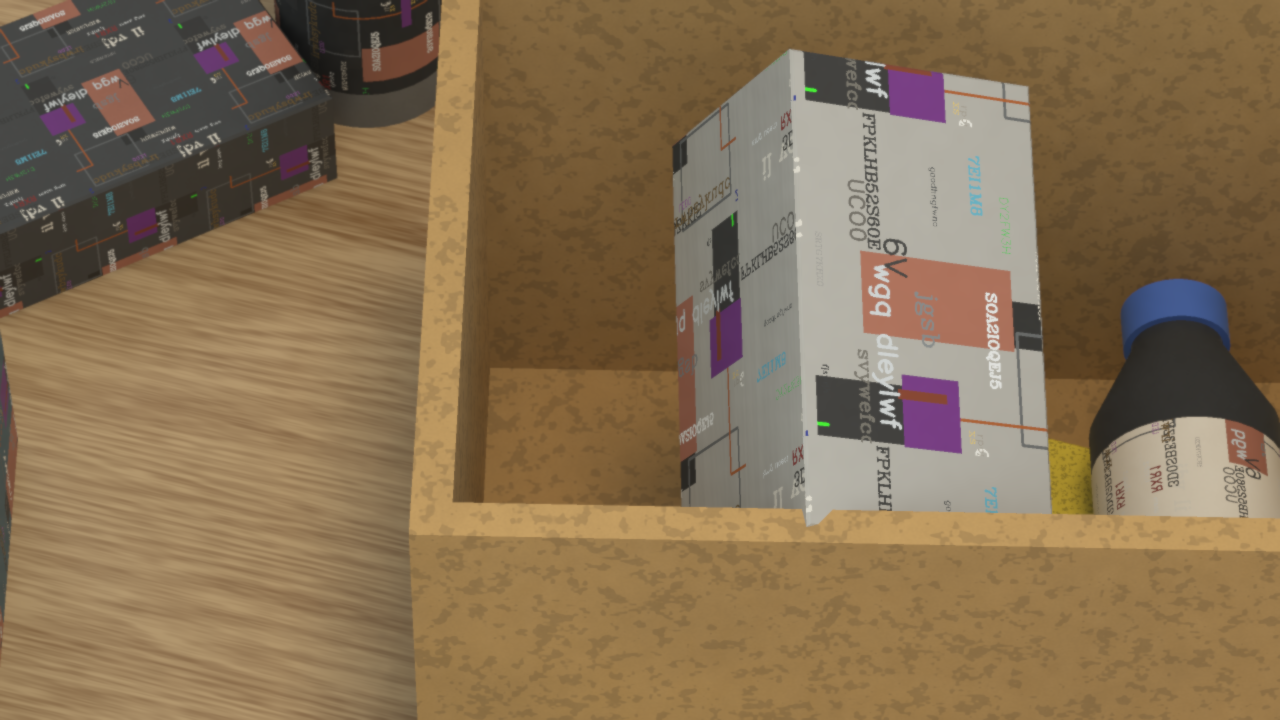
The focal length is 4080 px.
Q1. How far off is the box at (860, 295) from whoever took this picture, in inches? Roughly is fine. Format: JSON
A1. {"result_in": 39}

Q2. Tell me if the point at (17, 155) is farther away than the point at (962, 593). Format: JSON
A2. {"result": true}

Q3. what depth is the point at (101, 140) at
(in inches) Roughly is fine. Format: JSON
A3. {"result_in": 48}

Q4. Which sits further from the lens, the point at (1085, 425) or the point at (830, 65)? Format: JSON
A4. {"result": "point at (1085, 425)"}

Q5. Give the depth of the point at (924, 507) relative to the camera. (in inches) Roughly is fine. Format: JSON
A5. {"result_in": 38}

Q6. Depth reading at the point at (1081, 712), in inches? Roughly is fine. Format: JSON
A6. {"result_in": 40}

